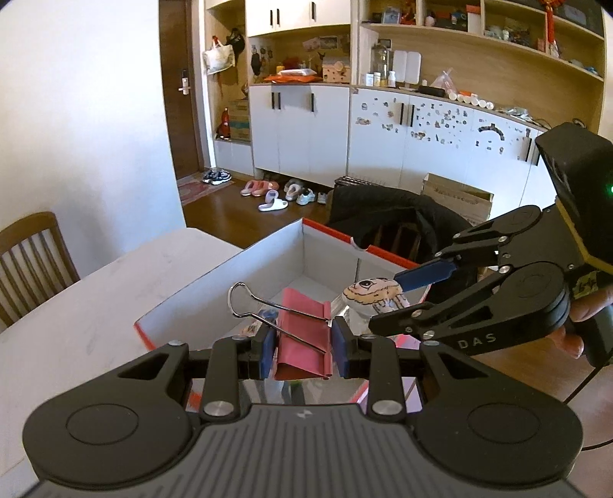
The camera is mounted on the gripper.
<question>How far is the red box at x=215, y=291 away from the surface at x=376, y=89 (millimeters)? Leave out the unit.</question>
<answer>1718</answer>
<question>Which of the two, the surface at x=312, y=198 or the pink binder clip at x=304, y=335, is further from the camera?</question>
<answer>surface at x=312, y=198</answer>
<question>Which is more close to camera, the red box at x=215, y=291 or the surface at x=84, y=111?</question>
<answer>red box at x=215, y=291</answer>
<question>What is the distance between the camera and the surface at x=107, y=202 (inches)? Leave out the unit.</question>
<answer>36.9</answer>
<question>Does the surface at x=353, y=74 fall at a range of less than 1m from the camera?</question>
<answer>nope</answer>
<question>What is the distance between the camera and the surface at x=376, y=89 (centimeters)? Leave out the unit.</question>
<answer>152.5</answer>
